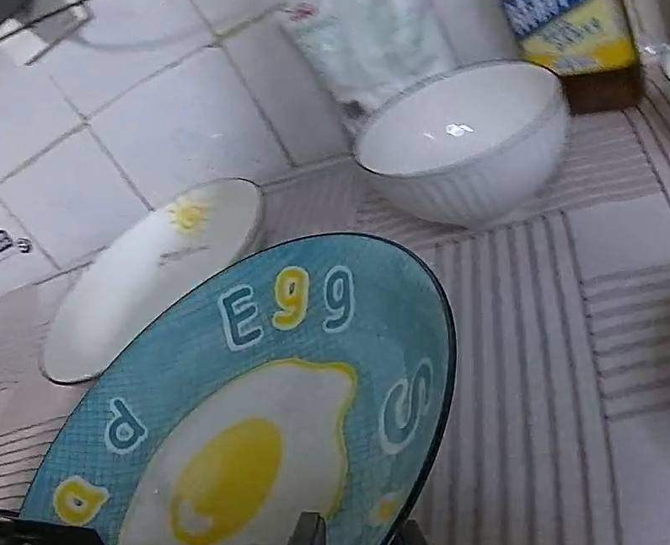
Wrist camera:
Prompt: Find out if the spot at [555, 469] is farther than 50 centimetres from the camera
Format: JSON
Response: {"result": false}

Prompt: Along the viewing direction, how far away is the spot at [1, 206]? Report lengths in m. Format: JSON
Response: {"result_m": 0.605}

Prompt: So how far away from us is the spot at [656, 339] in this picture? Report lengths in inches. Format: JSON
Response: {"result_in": 9.2}

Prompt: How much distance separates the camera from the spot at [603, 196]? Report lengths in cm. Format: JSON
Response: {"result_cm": 31.8}

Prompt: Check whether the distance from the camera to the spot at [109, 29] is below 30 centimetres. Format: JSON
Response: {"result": false}

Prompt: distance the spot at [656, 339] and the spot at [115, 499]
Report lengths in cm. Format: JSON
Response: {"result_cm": 22.9}

